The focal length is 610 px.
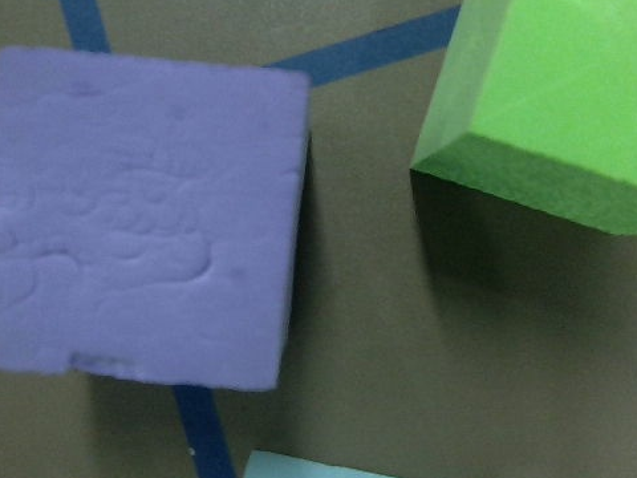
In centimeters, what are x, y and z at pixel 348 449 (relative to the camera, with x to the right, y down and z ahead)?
(0.8, 5.9, 17.3)

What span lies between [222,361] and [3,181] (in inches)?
2.08

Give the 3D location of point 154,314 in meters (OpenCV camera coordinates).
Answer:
(-0.030, 0.014, 0.113)

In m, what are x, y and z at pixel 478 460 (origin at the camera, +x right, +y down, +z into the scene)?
(0.044, 0.061, 0.173)

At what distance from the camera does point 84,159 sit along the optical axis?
0.371ft

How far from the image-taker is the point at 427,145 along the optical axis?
0.150m

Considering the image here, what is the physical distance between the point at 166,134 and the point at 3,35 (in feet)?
0.301

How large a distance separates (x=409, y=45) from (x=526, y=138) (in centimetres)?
7.1

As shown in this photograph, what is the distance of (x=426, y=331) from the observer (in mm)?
172

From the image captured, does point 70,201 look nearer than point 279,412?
Yes

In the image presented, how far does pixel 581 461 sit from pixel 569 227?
0.213ft

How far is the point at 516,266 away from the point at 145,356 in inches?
4.18

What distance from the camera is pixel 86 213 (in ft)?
0.371

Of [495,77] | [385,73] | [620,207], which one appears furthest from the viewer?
[385,73]

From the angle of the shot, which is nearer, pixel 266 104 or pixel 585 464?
pixel 266 104

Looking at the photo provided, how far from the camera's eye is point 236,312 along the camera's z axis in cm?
11.4

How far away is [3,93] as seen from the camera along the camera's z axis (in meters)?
0.113

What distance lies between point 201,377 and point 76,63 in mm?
63

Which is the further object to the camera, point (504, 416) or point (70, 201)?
point (504, 416)

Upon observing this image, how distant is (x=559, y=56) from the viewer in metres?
0.112

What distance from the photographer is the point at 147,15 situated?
0.559 feet

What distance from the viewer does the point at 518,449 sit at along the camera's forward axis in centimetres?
17.3

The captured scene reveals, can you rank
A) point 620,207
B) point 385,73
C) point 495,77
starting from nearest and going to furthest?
point 495,77 → point 620,207 → point 385,73
